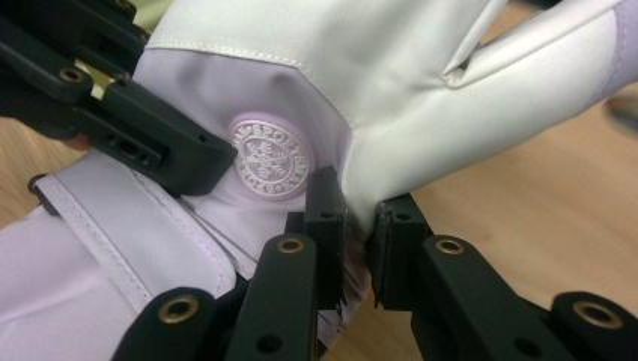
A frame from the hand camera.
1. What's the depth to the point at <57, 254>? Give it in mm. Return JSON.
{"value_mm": 87}
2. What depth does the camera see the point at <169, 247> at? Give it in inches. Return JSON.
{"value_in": 4}
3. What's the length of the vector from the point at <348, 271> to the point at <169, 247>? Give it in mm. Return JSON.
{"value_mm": 50}
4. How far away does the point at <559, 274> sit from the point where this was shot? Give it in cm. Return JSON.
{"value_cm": 18}
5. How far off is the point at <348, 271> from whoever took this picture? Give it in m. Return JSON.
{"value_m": 0.09}
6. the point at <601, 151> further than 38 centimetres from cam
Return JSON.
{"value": false}
